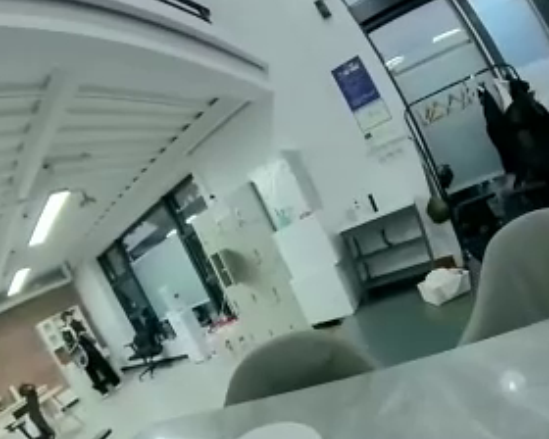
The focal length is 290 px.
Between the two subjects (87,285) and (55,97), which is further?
(87,285)

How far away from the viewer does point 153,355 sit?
14.082 feet

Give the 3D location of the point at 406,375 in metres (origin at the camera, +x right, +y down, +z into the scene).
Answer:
(0.173, 0.186, 0.323)

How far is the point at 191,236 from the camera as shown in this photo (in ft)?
14.211

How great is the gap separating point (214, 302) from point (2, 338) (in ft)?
12.108

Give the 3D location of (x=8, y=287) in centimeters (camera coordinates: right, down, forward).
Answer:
(-428.0, 81.2, 367.8)

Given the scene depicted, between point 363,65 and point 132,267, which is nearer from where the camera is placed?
point 363,65

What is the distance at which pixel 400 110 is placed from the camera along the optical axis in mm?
2679

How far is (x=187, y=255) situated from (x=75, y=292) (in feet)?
7.718

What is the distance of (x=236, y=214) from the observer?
10.181 feet

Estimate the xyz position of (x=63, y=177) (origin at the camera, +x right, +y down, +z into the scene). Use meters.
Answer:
(-2.264, -0.581, 2.897)

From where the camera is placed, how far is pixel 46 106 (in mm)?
1799

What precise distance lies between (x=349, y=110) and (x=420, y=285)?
172.4 centimetres

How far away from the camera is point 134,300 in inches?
179.15

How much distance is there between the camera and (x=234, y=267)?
10.289 ft

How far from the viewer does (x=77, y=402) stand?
12.031 ft

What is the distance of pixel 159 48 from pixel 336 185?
1.930m

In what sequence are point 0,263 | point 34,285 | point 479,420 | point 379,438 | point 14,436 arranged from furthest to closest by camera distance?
point 34,285 → point 0,263 → point 14,436 → point 379,438 → point 479,420

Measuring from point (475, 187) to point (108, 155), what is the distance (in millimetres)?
3732

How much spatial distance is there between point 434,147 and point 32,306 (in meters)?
6.062

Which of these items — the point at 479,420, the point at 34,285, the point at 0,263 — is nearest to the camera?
the point at 479,420

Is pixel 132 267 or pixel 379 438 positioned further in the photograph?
pixel 132 267

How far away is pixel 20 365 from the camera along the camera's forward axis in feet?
11.363
